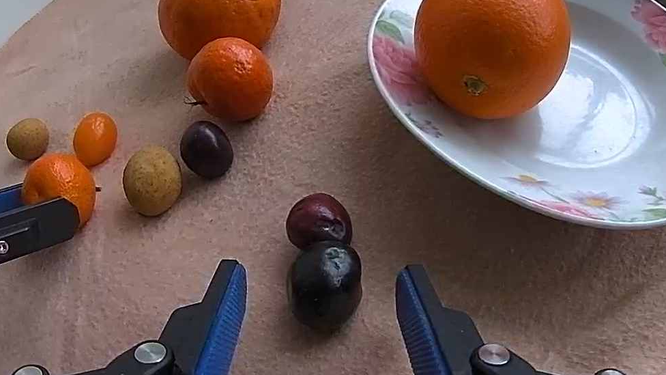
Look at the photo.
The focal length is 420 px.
Out of the large orange near (492, 37) and the mid-size mandarin near (231, 79), the one further from the camera is the mid-size mandarin.
In camera coordinates, the reddish plum near (317, 219) has a depth of 5.5 inches.
To grasp the mid-size mandarin near (231, 79), the gripper must open about 1.6 inches.
Between the dark plum near (323, 292) and the flowered plate near (654, 117), the one more in the foreground is the dark plum.
